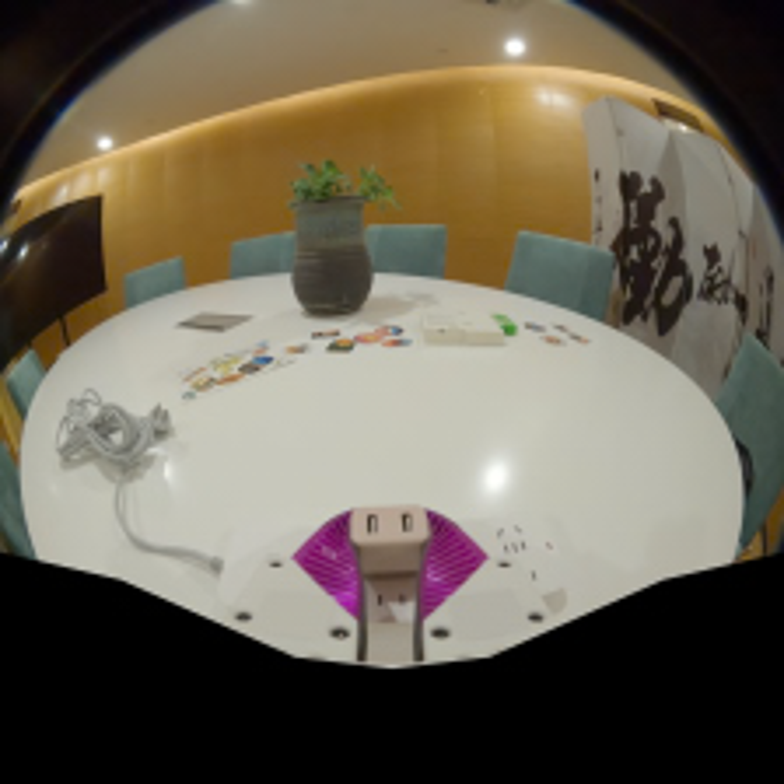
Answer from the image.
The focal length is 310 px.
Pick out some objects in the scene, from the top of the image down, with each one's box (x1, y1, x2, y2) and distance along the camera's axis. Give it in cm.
dark ceramic vase: [294, 196, 374, 315]; 63.0 cm
teal chair: [364, 224, 448, 276]; 146.2 cm
teal chair: [504, 231, 616, 322]; 102.9 cm
teal chair: [231, 231, 294, 280]; 153.6 cm
teal chair: [122, 256, 186, 308]; 141.9 cm
white power strip: [420, 308, 504, 346]; 54.1 cm
gray notebook: [178, 312, 252, 332]; 75.5 cm
green plastic object: [494, 315, 518, 336]; 59.2 cm

